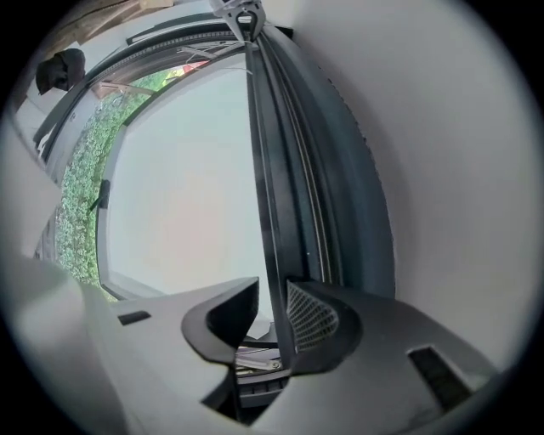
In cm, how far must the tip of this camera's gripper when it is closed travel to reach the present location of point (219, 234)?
15.3

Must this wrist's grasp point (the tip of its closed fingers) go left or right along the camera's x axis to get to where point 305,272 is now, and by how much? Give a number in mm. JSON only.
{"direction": "right", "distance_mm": 34}

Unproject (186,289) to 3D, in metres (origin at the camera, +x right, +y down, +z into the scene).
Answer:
(-0.181, 0.159, 0.219)

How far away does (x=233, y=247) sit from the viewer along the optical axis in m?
0.222

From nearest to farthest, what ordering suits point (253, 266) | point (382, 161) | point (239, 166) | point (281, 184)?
point (281, 184) → point (382, 161) → point (253, 266) → point (239, 166)

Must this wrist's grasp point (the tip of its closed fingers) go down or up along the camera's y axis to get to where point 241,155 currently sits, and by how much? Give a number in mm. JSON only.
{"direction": "up", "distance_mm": 175}

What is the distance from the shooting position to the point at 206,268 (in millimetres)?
222

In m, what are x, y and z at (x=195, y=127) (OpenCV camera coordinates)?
(-0.212, -0.240, 0.280)

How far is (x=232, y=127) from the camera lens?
0.260 m

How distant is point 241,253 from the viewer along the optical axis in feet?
0.715

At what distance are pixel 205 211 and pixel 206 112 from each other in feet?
0.960

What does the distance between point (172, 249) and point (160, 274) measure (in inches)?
3.31

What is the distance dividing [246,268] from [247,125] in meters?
0.301

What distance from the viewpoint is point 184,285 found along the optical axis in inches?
8.75

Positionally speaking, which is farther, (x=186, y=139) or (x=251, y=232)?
(x=186, y=139)

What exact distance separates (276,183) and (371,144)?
16.5 cm

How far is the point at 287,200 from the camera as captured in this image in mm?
107

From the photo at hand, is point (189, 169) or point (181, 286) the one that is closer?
point (181, 286)

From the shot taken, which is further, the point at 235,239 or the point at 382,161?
the point at 235,239

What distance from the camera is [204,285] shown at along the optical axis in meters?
0.216

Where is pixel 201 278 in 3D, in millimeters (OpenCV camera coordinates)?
(-141, 127, 220)

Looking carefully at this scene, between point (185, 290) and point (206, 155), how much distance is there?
0.981 feet

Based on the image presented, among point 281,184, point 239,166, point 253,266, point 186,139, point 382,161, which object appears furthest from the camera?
point 186,139

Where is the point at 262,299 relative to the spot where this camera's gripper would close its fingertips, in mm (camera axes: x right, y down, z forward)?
(-10, 92, 88)

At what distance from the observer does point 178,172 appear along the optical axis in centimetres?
26.5

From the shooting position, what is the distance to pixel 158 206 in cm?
26.2

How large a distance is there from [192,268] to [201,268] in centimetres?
2.5
